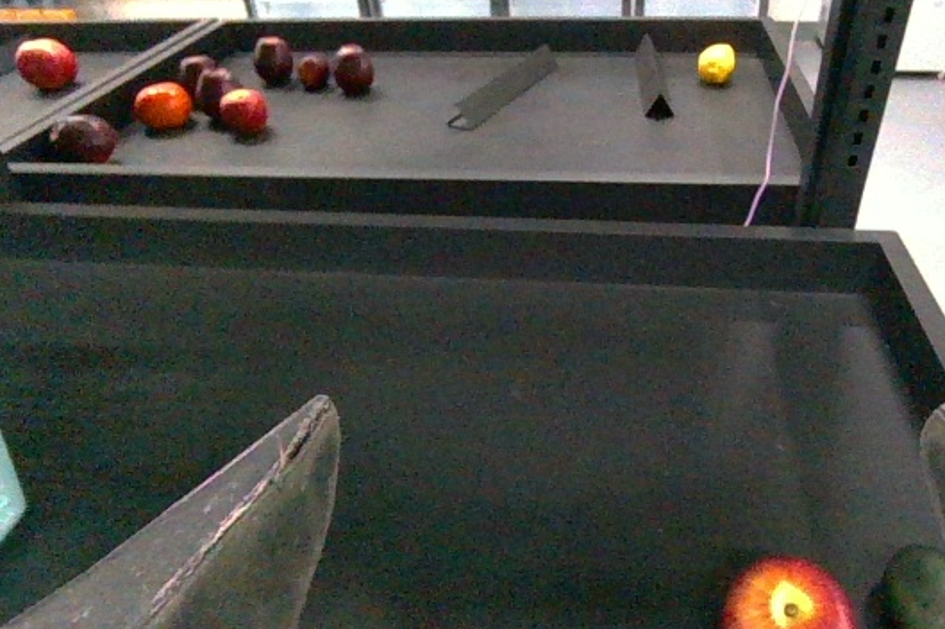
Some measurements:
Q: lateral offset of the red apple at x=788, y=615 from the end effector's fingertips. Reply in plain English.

Something like 121 millimeters right.

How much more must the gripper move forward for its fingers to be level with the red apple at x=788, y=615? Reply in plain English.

Approx. 187 millimeters.

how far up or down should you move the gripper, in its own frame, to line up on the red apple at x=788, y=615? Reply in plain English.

323 millimeters down in the tool frame.

